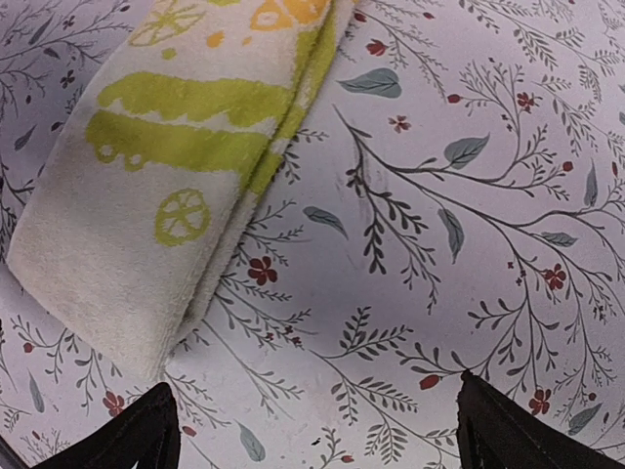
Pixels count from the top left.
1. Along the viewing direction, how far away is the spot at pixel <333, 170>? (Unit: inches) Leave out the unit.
6.4
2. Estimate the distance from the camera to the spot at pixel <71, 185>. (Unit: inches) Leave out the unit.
5.8
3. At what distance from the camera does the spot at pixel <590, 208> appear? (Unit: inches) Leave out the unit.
6.2
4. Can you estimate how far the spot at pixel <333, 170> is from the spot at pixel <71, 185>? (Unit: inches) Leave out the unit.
5.6
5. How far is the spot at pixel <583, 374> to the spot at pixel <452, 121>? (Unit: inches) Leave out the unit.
7.0
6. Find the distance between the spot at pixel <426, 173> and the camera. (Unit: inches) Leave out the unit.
6.3
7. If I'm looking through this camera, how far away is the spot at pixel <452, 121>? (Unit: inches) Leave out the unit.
6.4
